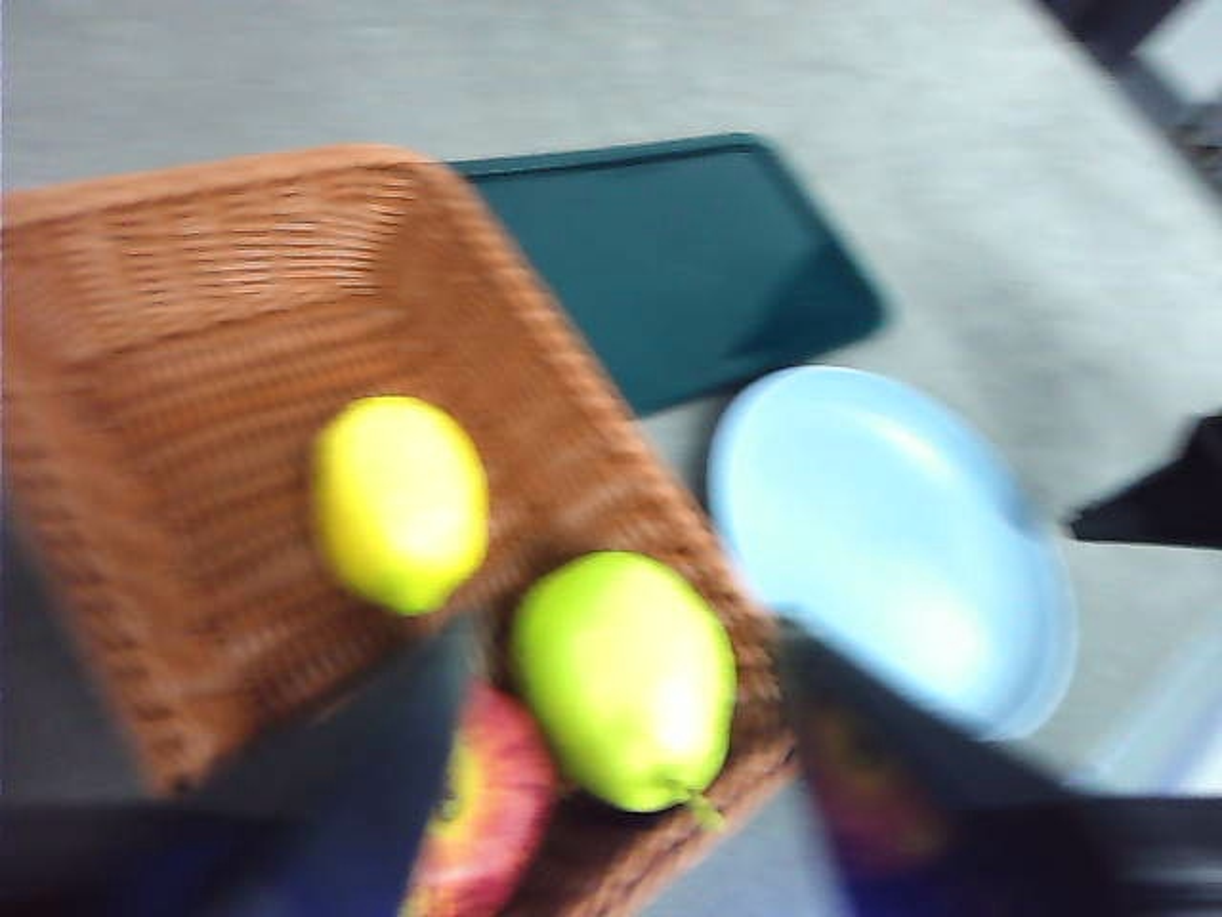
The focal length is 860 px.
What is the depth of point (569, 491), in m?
0.35
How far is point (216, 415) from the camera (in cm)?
33.4
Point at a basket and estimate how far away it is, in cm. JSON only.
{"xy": [174, 285], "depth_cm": 33.6}
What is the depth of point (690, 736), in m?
0.27
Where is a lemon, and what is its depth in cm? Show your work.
Position in the image: (400, 501)
Endpoints: (400, 398), (400, 612)
Apparent size = 612 - 398 = 214 px
Actual size ~ 7.6 cm
Distance from the camera = focal length * actual size / apparent size = 860 * 7.6 / 214 = 30.5 cm
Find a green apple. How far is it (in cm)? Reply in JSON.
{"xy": [627, 677], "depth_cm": 27.0}
